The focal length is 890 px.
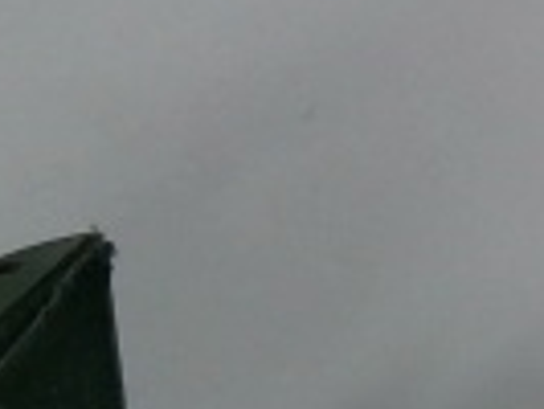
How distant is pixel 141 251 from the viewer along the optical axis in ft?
0.528

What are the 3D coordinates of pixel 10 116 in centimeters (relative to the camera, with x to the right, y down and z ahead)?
(-4.9, -1.7, 18.1)

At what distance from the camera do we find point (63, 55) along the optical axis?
18.7cm

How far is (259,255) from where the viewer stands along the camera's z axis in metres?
0.156

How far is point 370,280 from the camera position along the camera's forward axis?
5.90 inches

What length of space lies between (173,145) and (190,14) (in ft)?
0.104

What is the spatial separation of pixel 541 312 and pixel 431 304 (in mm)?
18

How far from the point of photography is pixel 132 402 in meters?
0.147

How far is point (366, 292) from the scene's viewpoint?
0.149 meters

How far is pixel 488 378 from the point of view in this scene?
138 millimetres

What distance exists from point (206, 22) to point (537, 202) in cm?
7.7

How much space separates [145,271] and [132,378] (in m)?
0.019

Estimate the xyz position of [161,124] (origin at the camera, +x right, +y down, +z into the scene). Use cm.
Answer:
(-2.0, -1.5, 17.4)

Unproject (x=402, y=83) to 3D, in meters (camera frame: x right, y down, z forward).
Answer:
(0.025, -0.023, 0.169)

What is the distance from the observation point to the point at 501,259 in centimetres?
14.7

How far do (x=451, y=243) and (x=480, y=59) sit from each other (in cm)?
4.0

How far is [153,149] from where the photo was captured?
0.171m

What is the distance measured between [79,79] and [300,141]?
1.85 inches
